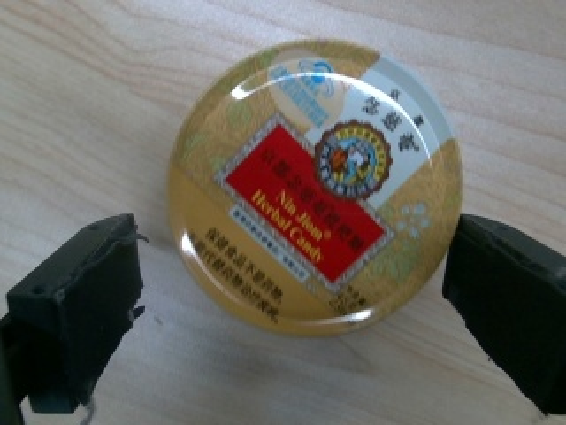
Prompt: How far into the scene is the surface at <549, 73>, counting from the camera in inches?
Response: ~4.5 inches.

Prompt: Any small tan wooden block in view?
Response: No.

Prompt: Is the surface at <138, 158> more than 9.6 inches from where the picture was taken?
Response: No.

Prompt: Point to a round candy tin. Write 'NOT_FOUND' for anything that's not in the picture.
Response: <315, 186>

